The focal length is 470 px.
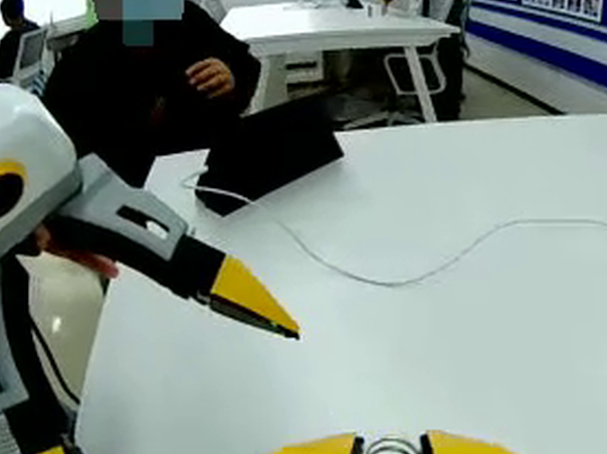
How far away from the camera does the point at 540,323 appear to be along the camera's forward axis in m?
0.358

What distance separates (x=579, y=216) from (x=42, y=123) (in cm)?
56.1

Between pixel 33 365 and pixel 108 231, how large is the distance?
7.1cm

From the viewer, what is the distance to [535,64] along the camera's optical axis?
317.1cm

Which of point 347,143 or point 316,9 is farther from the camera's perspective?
point 316,9

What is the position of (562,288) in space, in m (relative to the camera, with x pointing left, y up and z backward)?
(-0.246, -0.061, -0.392)

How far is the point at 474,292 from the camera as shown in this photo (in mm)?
406

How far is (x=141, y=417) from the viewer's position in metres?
0.320

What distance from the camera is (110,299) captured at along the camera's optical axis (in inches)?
17.65

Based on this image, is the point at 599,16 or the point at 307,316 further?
the point at 599,16

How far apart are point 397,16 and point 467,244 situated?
2.386 metres

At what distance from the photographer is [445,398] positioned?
1.018 feet

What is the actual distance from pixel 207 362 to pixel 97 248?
0.631 feet

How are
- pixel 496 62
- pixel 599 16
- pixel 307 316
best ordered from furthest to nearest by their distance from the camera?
pixel 496 62
pixel 599 16
pixel 307 316

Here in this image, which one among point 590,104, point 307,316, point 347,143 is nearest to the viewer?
point 307,316

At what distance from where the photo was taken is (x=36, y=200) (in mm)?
170

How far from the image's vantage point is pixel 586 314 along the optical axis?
357mm

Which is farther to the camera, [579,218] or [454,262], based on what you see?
[579,218]

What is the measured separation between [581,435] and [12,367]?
0.342 metres

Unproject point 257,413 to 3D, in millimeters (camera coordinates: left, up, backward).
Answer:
(38, -135, -319)

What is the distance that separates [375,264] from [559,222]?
0.236 meters

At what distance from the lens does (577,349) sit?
1.065 ft

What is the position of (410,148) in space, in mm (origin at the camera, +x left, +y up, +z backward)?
(-170, 127, -717)
